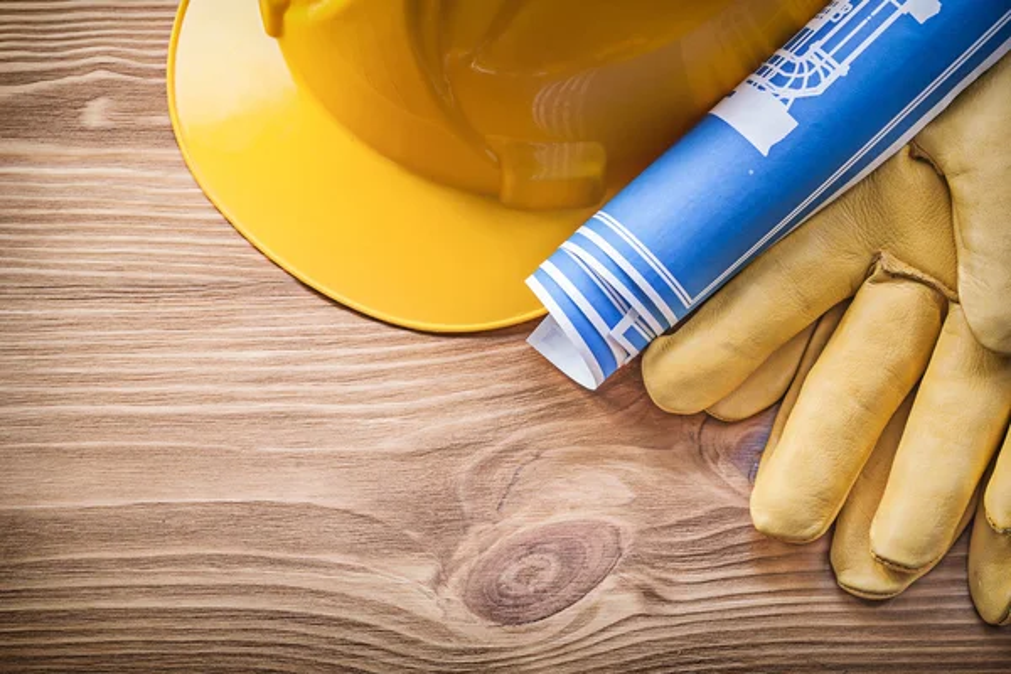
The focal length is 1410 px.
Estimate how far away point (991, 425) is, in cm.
39.6
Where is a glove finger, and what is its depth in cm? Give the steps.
Pixel: (846, 406)
Edges: (772, 534), (914, 282)
Size in pixels = √((914 - 772)² + (534 - 282)²) = 289 px
Actual size ≈ 8.3 cm
Distance = focal length × actual size / size in pixels = 1410 × 8.3 / 289 = 40.5 cm
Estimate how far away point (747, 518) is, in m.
0.42
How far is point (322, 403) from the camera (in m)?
0.43
